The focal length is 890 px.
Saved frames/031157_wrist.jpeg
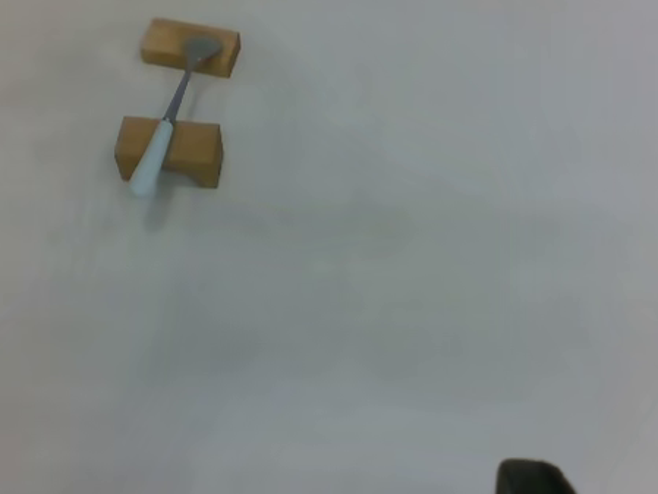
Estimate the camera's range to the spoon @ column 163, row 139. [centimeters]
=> 54.1 cm.
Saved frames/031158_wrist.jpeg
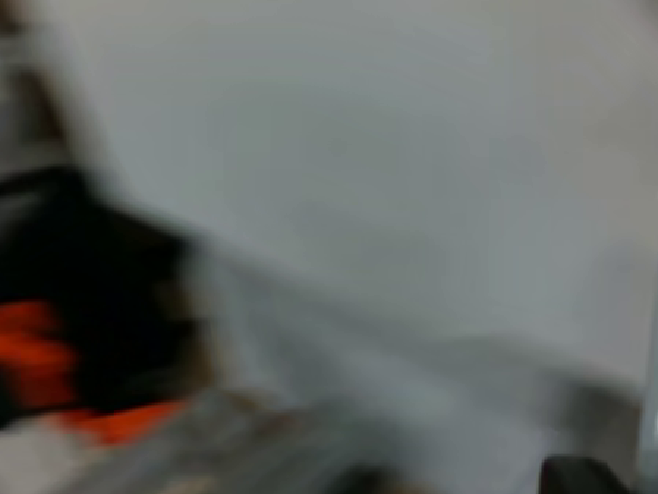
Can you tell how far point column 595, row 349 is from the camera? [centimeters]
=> 47.6 cm.
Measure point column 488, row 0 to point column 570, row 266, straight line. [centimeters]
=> 13.9 cm.
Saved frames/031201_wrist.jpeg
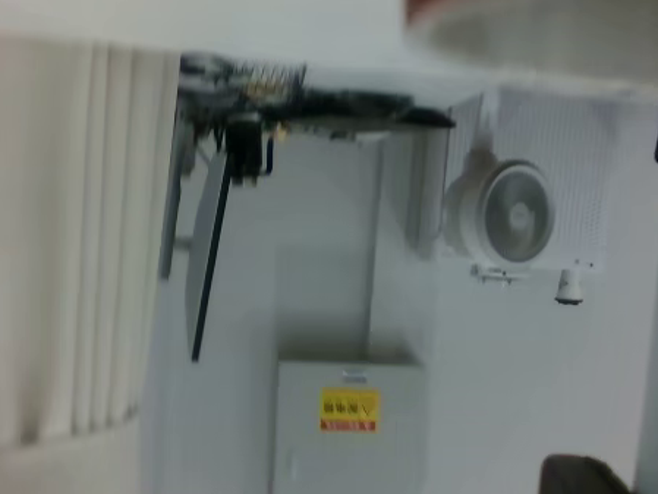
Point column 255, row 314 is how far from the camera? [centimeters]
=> 214.4 cm.
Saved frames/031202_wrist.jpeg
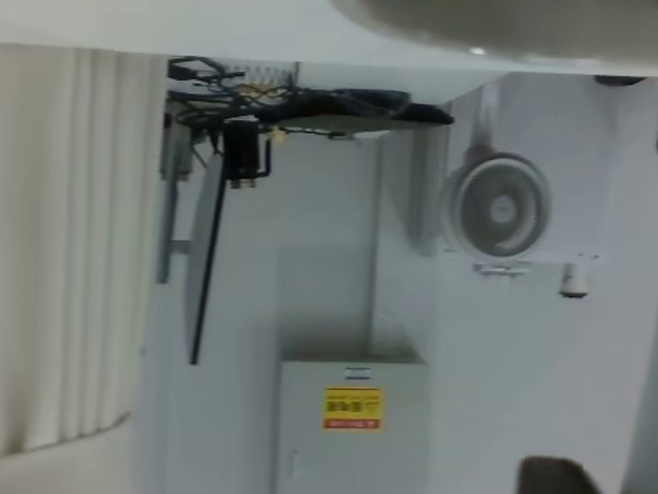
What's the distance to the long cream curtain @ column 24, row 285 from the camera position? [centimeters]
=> 61.0 cm.
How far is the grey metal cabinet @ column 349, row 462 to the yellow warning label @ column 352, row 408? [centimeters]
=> 13.4 cm.
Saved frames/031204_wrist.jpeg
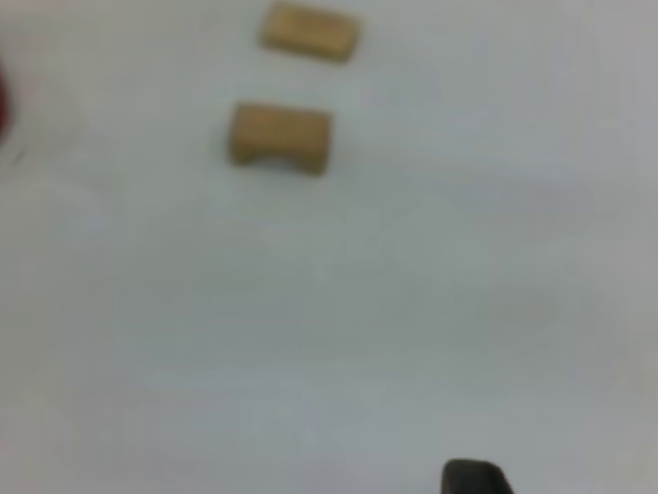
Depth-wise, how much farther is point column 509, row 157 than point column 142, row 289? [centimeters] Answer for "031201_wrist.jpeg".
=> 132.2 cm.
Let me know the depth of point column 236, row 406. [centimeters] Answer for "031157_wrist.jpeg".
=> 49.1 cm.
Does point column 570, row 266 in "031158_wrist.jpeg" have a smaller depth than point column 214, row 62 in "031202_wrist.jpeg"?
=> Yes.
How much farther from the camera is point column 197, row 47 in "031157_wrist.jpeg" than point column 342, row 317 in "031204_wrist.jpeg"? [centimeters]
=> 8.3 cm.
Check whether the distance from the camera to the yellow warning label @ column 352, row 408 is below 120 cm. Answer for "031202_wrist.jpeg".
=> No.
